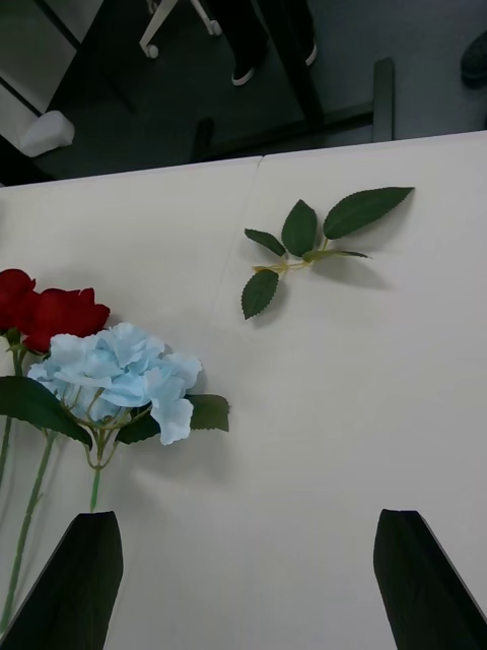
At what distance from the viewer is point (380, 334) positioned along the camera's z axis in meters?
0.283

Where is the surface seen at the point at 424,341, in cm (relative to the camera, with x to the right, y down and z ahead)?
(12.5, 1.0, 26.7)

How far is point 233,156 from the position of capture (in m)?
1.494

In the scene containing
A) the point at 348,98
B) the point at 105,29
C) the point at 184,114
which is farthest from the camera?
the point at 105,29

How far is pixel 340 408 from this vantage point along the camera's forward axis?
0.278 m

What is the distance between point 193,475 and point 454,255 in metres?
0.253

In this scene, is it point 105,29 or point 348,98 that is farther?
point 105,29

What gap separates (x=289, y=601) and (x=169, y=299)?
265 mm

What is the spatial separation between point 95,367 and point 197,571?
164 millimetres

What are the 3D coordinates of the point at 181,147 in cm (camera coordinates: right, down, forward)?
(-23.9, -74.5, 165.5)

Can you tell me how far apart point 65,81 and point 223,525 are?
2803 millimetres

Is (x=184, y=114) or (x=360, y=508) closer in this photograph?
(x=360, y=508)

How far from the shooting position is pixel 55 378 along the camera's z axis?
1.044 ft

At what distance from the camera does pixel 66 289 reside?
0.476 metres

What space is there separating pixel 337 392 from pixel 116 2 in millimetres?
3123

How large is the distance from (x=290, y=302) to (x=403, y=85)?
4.109 ft

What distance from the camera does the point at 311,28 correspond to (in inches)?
55.82

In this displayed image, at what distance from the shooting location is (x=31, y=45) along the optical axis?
216.4 cm

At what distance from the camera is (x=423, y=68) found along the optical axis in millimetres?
1212

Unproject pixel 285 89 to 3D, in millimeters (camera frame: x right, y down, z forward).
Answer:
(177, -885, 1480)

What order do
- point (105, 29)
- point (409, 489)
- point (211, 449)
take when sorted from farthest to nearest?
point (105, 29) → point (211, 449) → point (409, 489)

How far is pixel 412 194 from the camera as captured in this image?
30.9cm

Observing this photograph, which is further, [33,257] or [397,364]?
[33,257]
